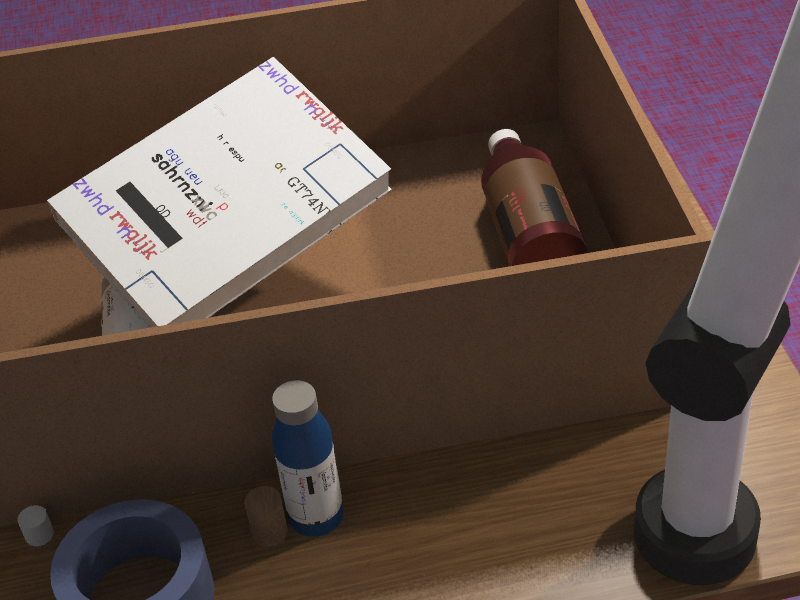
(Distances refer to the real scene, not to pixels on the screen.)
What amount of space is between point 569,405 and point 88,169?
53.9 cm

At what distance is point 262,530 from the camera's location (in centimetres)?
99.4

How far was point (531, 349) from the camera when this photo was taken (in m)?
1.01

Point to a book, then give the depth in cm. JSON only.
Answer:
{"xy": [220, 197], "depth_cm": 111.8}

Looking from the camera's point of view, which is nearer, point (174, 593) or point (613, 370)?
point (174, 593)

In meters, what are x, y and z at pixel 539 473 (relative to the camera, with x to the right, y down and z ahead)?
(0.106, 0.132, 1.039)

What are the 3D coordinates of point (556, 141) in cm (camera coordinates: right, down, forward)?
(15.4, -15.6, 133.5)

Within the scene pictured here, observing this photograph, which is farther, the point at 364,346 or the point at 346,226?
the point at 346,226

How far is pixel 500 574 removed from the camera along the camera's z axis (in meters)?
0.97

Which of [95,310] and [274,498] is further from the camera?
[95,310]

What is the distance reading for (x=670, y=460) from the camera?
915 mm

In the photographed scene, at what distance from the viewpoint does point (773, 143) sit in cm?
70.3

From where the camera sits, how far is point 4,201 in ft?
4.31

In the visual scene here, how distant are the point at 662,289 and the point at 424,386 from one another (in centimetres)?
18.9

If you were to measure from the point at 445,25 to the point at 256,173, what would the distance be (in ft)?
0.85

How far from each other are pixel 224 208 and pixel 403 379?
0.23 metres

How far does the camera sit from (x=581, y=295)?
97.8cm

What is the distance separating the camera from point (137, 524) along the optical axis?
0.98 meters
